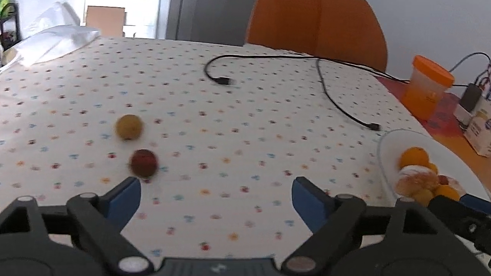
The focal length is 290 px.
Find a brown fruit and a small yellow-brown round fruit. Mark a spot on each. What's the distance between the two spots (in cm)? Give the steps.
Brown fruit: at (143, 162), depth ~ 24.5 cm
Small yellow-brown round fruit: at (128, 128), depth ~ 27.9 cm
Difference in the image plane ~ 3.8 cm
Depth difference = 27.9 - 24.5 = 3.4 cm
Straight-line distance = sqrt(difference in the image plane**2 + depth difference**2) = sqrt(3.8**2 + 3.4**2) = 5.1 cm
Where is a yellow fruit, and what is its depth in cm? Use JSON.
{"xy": [416, 155], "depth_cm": 29.7}
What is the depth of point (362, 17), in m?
0.789
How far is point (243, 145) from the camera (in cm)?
31.3
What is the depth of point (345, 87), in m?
0.511
